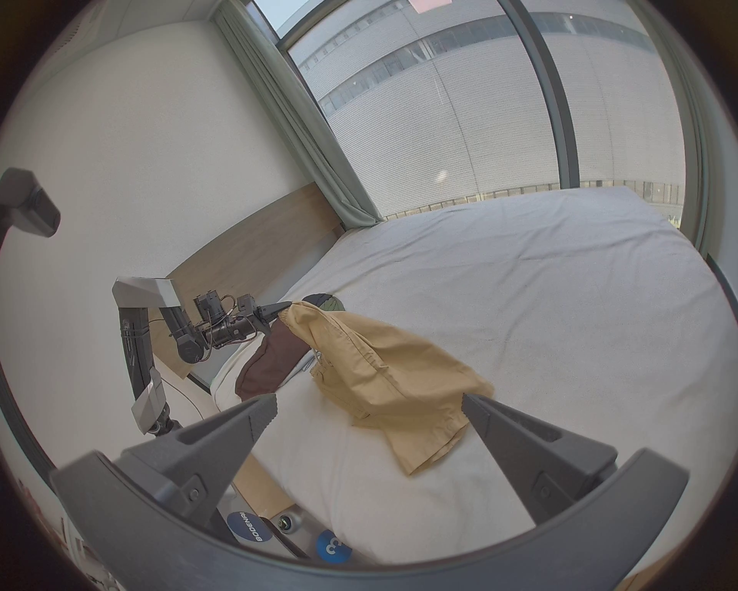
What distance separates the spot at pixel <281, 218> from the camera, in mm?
Around 1172 millimeters.

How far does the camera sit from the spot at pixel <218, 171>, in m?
Around 0.881 meters.

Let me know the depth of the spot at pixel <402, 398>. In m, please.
Around 0.313 meters.

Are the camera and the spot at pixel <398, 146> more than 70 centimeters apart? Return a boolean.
True

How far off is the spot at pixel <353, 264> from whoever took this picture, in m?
Around 1.002 meters.

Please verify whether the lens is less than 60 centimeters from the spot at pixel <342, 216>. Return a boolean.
False

